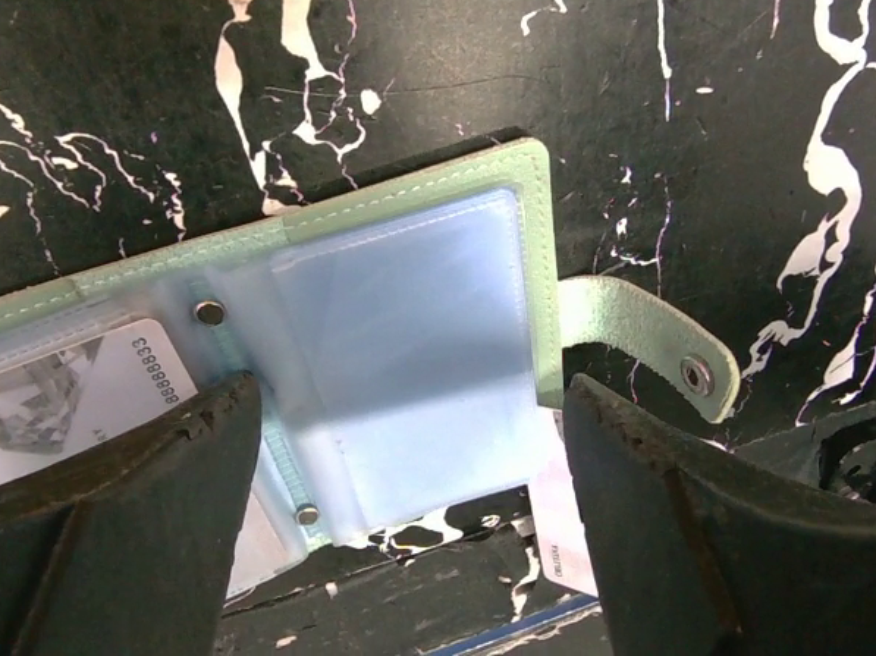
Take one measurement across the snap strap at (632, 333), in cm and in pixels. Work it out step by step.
True span ≈ 4.8 cm
Endpoints: (557, 294), (738, 388)
Span in pixels = sqrt((738 - 557)^2 + (388 - 294)^2) = 204 px
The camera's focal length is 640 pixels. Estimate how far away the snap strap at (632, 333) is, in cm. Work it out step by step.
Depth = focal length * true span / span in pixels = 640 * 4.8 / 204 = 15.1 cm
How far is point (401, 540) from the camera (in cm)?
20.0
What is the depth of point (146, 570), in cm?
8.9
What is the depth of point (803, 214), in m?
0.178
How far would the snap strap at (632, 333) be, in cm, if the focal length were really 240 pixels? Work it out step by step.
Depth = focal length * true span / span in pixels = 240 * 4.8 / 204 = 5.6 cm
